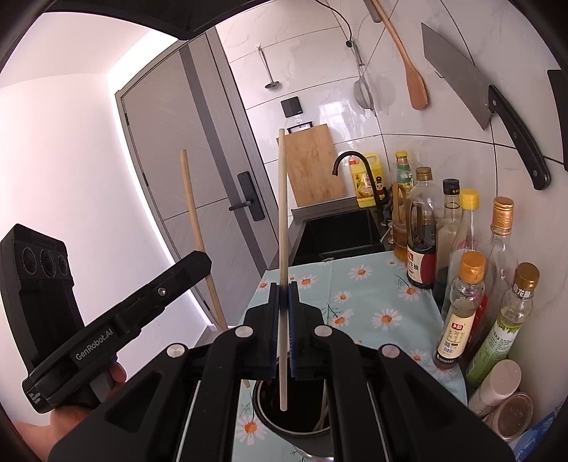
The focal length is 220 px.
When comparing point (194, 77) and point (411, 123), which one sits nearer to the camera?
point (411, 123)

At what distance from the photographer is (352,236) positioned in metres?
1.02

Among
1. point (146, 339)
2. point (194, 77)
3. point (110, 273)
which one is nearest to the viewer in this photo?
point (194, 77)

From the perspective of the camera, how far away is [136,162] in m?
1.23

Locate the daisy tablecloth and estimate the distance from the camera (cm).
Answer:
[373, 295], 45.9 cm

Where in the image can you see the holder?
(302, 423)

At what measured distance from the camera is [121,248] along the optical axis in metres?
1.16

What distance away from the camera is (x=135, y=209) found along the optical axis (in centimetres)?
129.8

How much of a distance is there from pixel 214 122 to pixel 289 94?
0.43 metres

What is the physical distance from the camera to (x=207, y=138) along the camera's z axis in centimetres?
108.2

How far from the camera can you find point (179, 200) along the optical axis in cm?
130.5

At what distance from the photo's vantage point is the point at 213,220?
131.5cm

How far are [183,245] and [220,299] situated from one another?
51.3 cm

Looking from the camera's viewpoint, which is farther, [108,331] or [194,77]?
[194,77]

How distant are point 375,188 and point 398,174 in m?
0.30

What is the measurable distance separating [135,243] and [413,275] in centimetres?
156.7

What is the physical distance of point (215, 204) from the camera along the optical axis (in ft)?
4.15

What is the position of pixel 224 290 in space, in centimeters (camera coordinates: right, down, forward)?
(-43.2, 41.0, 157.0)

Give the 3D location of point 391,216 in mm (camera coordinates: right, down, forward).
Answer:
(403, -70, 731)
